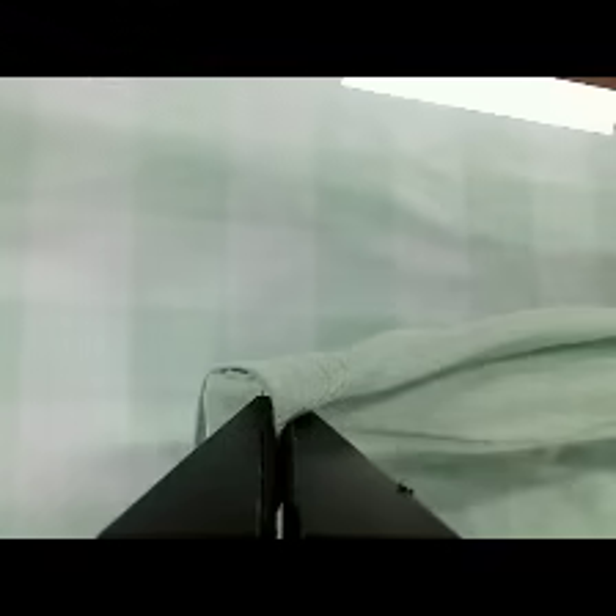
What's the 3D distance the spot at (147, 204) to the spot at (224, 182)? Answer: 3.3 centimeters
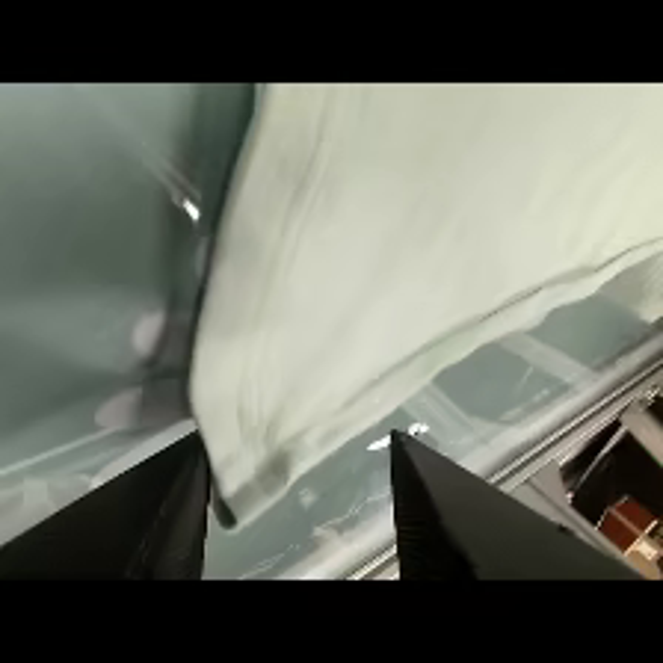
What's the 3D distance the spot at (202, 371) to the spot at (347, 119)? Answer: 6.5 centimeters
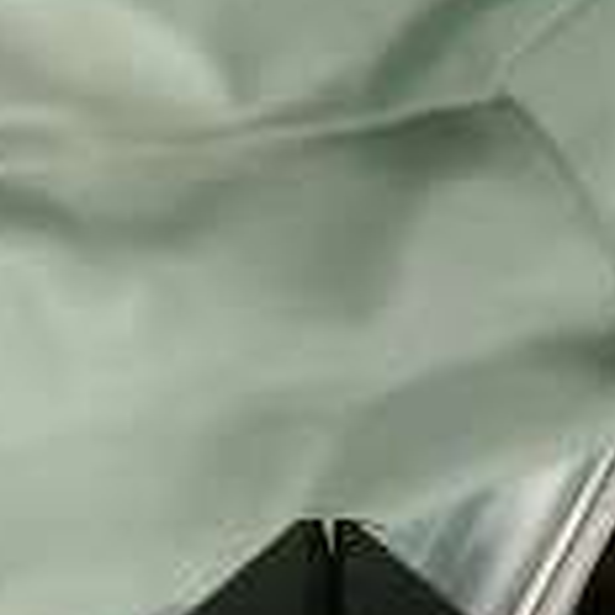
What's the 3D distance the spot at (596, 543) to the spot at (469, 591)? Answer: 8.8 centimeters
